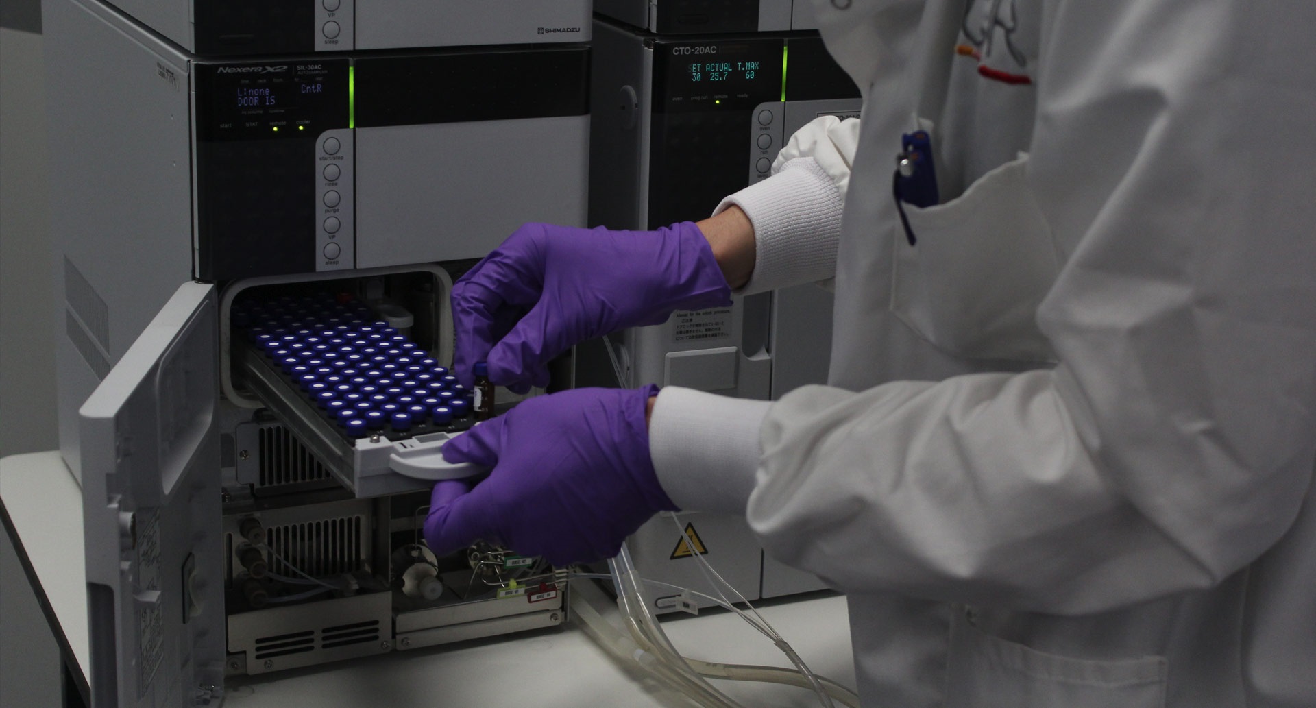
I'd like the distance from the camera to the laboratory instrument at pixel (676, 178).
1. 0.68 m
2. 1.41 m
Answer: 2
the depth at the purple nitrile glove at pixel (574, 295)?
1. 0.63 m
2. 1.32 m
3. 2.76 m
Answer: 2
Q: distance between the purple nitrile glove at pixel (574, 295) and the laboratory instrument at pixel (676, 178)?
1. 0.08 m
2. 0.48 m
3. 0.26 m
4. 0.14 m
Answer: 4
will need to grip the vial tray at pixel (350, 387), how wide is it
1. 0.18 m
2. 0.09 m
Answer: 2
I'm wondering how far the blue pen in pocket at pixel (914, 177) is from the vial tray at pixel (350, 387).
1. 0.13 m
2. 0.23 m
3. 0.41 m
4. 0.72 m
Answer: 3
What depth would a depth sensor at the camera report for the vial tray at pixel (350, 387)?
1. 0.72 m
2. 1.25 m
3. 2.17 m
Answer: 2
